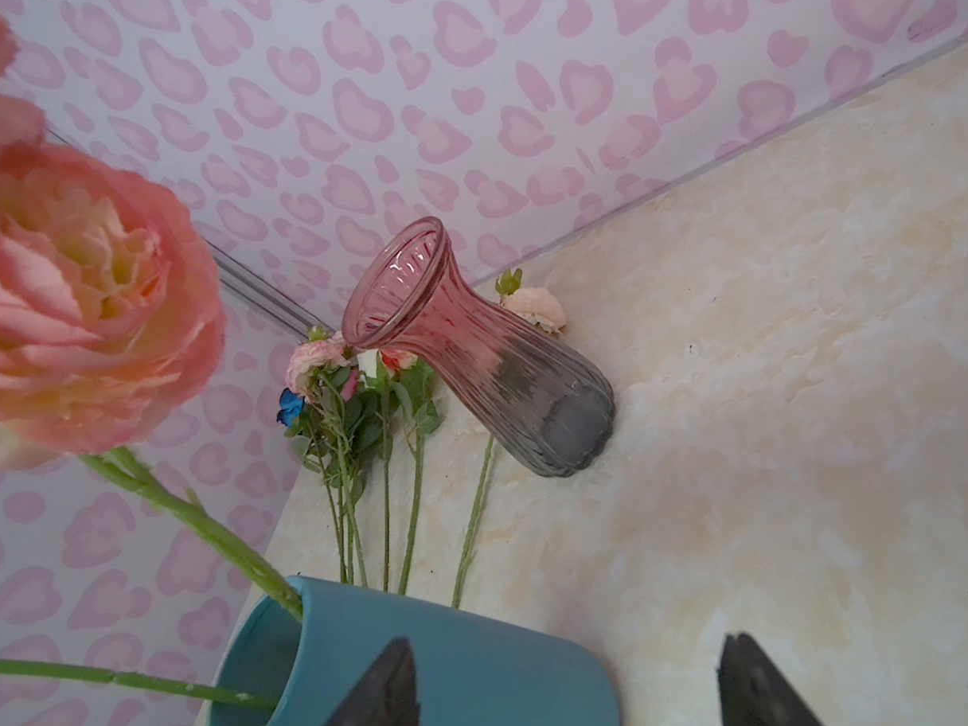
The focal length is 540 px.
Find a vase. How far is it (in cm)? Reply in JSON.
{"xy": [534, 390], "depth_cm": 40.5}
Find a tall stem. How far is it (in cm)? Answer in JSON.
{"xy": [253, 566], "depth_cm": 21.2}
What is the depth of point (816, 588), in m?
0.308
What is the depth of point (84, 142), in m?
0.712
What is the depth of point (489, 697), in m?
0.264
